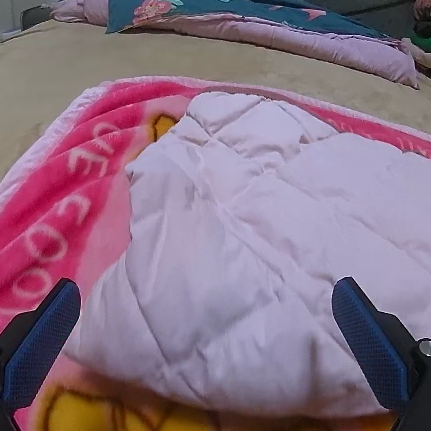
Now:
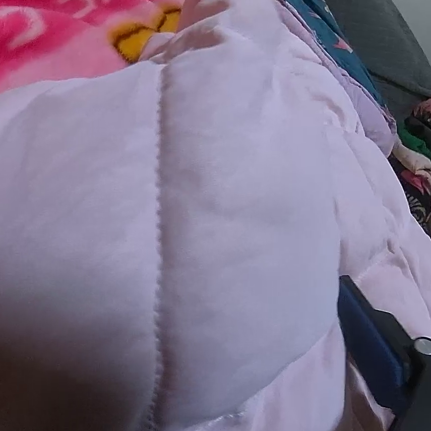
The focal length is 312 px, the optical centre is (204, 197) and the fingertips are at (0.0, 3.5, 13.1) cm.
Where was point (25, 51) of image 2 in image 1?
[88, 219]
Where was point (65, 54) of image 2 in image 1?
[110, 206]
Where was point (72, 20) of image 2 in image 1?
[101, 181]
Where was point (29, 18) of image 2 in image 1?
[77, 201]
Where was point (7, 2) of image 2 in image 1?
[57, 196]
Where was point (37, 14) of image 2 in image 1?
[80, 196]
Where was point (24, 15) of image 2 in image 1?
[74, 202]
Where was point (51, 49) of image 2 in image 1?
[101, 209]
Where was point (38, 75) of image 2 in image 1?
[103, 230]
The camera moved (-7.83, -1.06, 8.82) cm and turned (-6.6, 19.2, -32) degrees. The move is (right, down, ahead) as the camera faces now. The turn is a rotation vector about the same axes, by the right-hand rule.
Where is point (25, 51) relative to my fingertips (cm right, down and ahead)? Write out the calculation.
Same point in image 1: (88, 219)
Lens distortion: too large to triangulate
Depth ≈ 13.8 cm
Right of the camera ≈ -9.9 cm
Down from the camera ≈ -8.1 cm
Offset = (right, down, depth) - fingertips = (-9.9, -8.1, 13.8) - (0.0, 3.5, 13.1) = (-9.9, -11.6, 0.7) cm
Is that point where the fingertips would close? no
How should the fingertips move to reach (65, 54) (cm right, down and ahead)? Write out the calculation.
Same point in image 1: (110, 206)
Lens distortion: too large to triangulate
Depth ≈ 16.0 cm
Right of the camera ≈ -8.4 cm
Down from the camera ≈ -8.6 cm
Offset = (right, down, depth) - fingertips = (-8.4, -8.6, 16.0) - (0.0, 3.5, 13.1) = (-8.4, -12.1, 2.9) cm
Is that point where the fingertips would close? no
